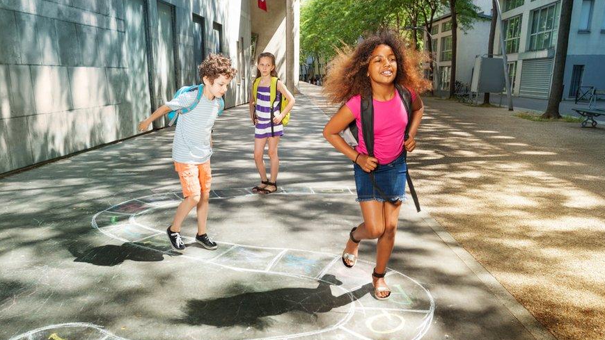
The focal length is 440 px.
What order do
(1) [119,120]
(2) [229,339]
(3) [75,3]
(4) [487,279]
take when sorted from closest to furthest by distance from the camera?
(2) [229,339]
(4) [487,279]
(3) [75,3]
(1) [119,120]

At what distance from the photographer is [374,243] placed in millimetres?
4230

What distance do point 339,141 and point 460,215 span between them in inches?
109

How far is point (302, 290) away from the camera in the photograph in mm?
3254

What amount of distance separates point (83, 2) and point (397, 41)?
298 inches

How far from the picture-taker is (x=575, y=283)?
347 cm

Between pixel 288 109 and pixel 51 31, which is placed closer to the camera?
pixel 288 109

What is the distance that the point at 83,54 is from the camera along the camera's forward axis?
8.45m

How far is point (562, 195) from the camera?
19.5ft

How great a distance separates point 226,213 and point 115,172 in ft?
9.64

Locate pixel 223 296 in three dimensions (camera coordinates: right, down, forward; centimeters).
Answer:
(-56, 91, 313)

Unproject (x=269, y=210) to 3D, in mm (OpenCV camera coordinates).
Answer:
(-395, 475, 5149)

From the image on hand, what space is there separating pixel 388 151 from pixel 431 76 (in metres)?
36.2

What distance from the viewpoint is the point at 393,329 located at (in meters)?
2.79

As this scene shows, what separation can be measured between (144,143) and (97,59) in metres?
2.03

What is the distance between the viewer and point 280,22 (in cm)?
2949

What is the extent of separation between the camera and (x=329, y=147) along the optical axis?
9714 mm

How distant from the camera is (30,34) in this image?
6992 mm

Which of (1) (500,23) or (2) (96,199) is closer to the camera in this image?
(2) (96,199)

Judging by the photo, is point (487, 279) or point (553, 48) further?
point (553, 48)

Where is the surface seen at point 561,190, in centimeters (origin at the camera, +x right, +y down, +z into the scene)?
(361, 29, 619)

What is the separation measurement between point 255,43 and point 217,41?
1173 cm

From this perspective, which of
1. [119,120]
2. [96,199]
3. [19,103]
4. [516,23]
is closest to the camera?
[96,199]
